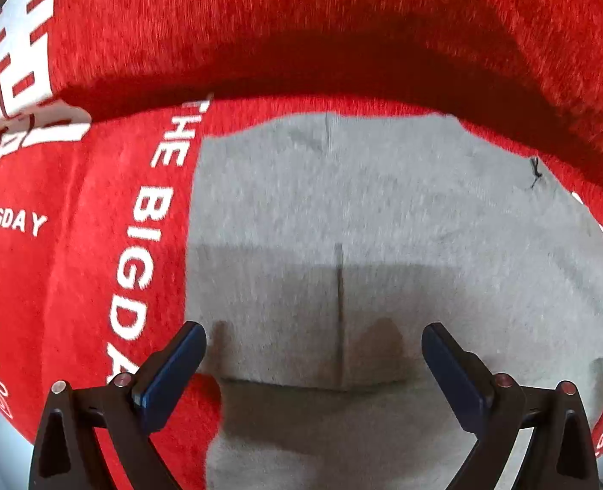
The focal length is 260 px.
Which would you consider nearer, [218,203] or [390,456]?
[390,456]

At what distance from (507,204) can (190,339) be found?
261 millimetres

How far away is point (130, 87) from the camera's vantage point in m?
0.187

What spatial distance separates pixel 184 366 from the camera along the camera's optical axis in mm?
92

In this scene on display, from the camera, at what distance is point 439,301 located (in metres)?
0.159

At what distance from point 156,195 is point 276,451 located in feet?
0.662

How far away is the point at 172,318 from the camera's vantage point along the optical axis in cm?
15.9

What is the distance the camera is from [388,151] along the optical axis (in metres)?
0.194

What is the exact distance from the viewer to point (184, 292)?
0.165 meters

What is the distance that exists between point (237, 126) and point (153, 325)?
0.171 metres

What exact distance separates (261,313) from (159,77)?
0.739ft

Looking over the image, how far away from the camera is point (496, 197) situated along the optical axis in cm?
18.9

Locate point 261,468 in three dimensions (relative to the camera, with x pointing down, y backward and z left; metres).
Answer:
(0.140, -0.121, 0.027)

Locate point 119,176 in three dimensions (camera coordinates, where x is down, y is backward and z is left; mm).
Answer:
(-64, -201, 171)

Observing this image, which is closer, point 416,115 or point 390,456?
point 390,456

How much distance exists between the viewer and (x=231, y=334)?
0.499 feet

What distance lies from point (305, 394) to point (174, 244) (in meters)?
0.133

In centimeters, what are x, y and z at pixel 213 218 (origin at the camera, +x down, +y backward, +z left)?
(-1.8, -17.6, 6.1)

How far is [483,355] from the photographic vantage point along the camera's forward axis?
14.0cm

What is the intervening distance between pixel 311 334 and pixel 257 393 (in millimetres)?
50
